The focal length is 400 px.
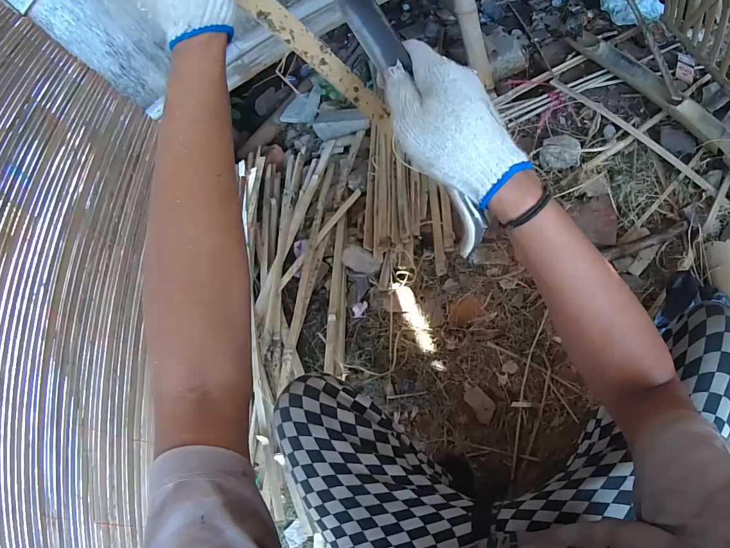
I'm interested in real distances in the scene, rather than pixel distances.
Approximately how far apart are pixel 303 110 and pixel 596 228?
112.4cm

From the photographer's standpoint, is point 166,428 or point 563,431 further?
point 563,431

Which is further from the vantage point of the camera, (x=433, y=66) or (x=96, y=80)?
(x=96, y=80)

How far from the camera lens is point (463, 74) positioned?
262mm

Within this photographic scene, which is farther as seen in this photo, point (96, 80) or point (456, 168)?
point (96, 80)

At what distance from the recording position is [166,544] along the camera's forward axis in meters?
0.175

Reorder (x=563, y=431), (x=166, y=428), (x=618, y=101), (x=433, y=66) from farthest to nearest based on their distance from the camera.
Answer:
(x=618, y=101) > (x=563, y=431) > (x=433, y=66) > (x=166, y=428)

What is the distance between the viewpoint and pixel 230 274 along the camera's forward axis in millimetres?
266

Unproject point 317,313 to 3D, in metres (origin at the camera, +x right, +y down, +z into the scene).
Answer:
(-0.120, 0.100, 0.992)

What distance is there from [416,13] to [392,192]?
1.307 meters

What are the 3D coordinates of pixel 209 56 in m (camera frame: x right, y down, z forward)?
(-0.109, -0.153, 0.232)

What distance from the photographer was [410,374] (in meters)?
0.812

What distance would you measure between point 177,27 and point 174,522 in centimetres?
32.9

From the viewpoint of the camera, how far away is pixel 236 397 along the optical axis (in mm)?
266

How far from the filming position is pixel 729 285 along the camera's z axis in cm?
51.6

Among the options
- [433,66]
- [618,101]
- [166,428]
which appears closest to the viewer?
[166,428]

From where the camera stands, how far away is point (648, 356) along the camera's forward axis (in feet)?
0.868

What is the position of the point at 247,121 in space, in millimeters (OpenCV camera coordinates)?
(-530, -690, 1641)

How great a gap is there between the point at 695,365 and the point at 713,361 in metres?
0.023

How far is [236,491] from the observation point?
21.2 cm

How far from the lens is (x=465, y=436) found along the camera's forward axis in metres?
0.720

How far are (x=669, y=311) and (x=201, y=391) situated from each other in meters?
0.687

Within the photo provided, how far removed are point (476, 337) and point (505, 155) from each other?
0.596 m
